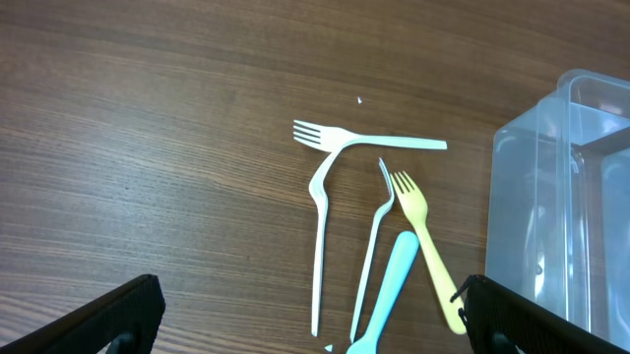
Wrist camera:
The image puts the point at (212, 168) at a depth of 30.2 cm.
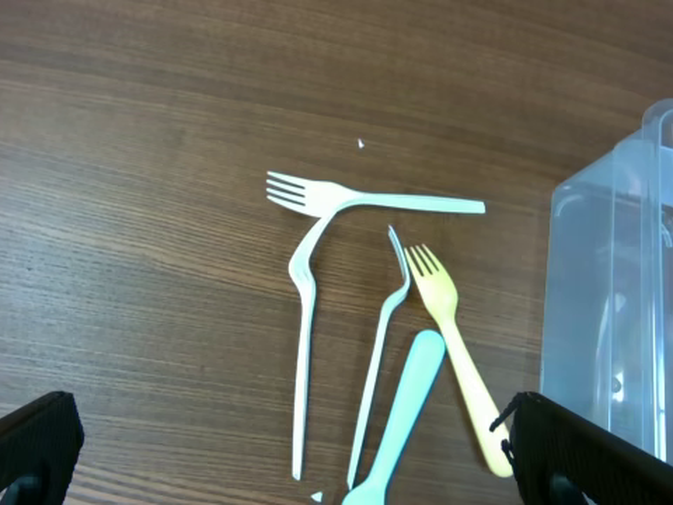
The image puts the point at (68, 340) at a depth of 26.5 cm.
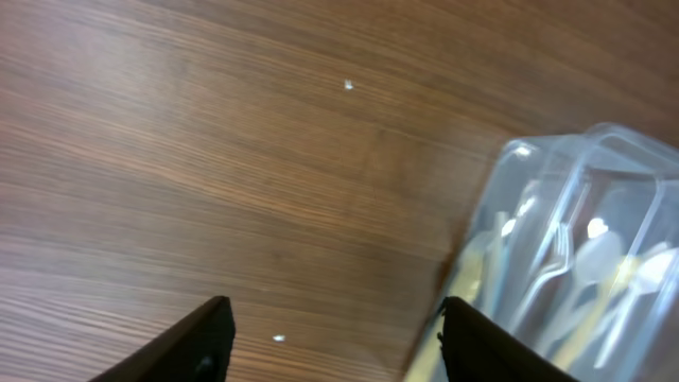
The image puts the point at (263, 353) at a depth of 32.6 cm.
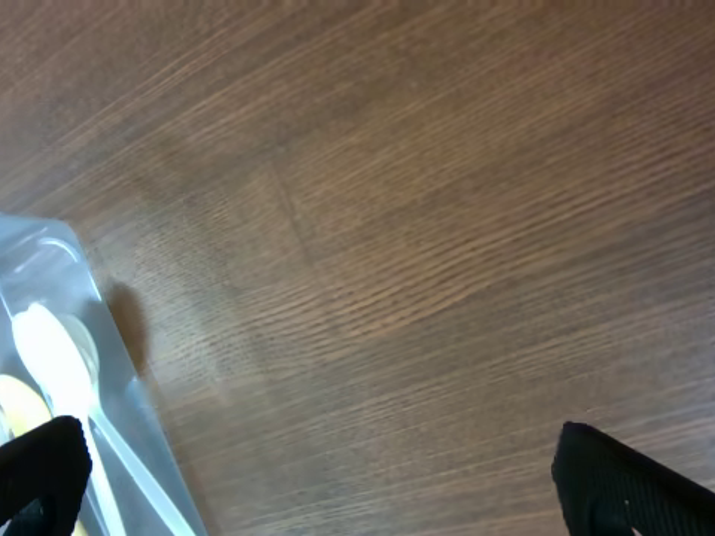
The image puts the point at (225, 277) at a depth of 24.7 cm.
